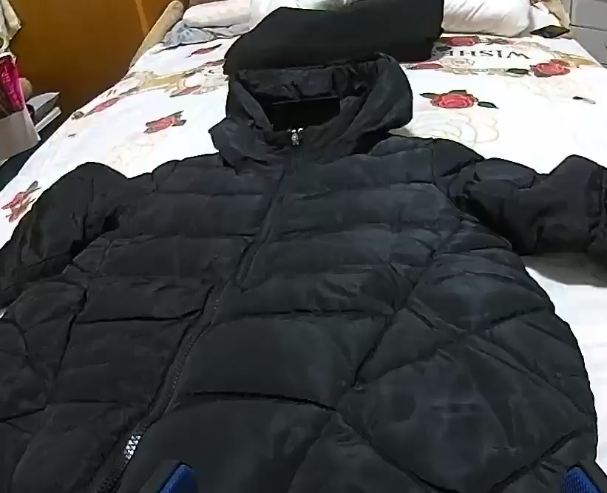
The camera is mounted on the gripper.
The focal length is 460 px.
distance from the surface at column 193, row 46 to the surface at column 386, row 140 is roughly 128 cm
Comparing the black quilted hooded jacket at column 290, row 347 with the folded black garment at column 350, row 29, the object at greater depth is the folded black garment.
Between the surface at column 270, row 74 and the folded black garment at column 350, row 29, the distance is 39 cm.
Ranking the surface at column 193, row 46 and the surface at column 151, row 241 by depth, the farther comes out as the surface at column 193, row 46.
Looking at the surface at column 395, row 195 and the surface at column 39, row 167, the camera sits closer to the surface at column 395, row 195.
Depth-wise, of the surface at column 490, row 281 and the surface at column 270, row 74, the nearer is the surface at column 490, row 281.
